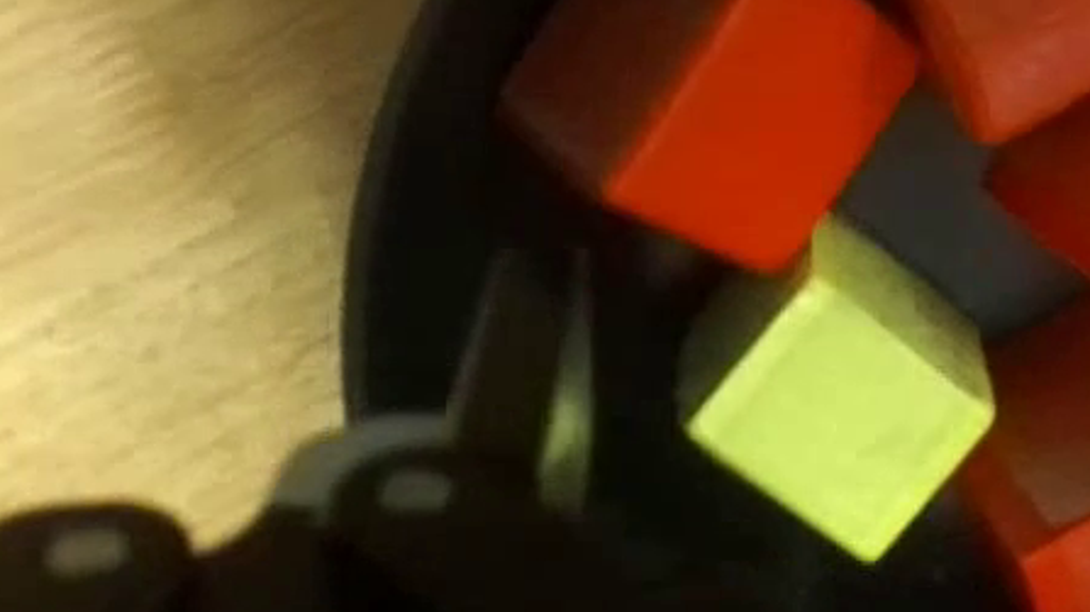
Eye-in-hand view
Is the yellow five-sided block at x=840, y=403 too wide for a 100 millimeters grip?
No
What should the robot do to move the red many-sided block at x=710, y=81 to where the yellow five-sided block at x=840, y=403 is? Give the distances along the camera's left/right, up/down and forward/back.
Right: 16 millimeters / down: 41 millimeters / forward: 23 millimeters
